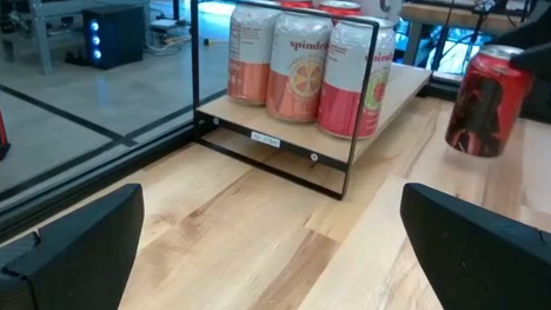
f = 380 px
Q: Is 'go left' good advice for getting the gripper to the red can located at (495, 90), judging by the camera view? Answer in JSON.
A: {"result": "no"}
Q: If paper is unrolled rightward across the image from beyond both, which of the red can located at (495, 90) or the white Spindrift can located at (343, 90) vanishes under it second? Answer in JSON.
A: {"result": "the red can"}
